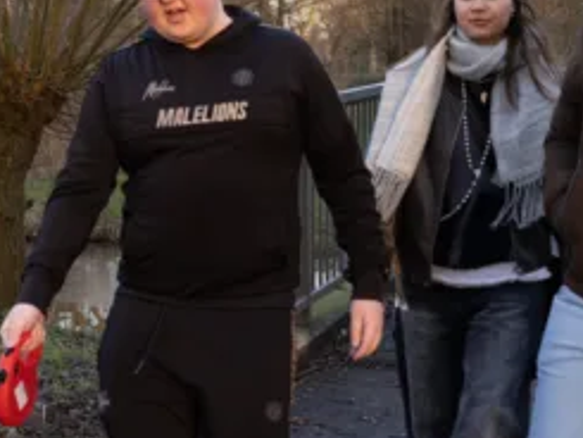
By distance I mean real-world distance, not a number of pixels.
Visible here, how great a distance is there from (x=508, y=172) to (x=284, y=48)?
0.84 meters

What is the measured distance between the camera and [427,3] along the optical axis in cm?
4153

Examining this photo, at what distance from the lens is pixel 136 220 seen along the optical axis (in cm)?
334

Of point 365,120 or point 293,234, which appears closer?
point 293,234

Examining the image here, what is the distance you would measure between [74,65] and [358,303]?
693cm

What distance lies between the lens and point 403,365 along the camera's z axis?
4024mm

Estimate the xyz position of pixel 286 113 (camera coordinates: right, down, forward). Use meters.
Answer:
(-0.01, -0.30, 3.34)

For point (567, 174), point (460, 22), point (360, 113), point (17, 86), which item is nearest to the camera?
point (567, 174)

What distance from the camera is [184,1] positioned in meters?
3.26

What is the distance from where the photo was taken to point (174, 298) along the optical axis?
10.9 ft

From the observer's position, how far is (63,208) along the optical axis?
3462mm

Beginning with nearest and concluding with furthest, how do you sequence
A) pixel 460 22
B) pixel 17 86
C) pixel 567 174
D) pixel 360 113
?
pixel 567 174 → pixel 460 22 → pixel 360 113 → pixel 17 86

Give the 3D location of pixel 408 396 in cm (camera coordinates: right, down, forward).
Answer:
(39, 60, 400)

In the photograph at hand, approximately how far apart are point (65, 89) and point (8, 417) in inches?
284

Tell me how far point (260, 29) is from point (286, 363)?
965mm

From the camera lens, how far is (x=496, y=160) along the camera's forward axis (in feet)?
12.4

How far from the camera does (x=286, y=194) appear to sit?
3411mm

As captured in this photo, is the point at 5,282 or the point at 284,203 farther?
the point at 5,282

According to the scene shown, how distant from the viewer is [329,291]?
8.58m

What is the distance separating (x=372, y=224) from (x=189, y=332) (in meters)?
0.66

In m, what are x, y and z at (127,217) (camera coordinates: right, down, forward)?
(-0.48, 0.00, 3.43)

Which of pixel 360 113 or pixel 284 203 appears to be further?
pixel 360 113

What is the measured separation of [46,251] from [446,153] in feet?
4.32
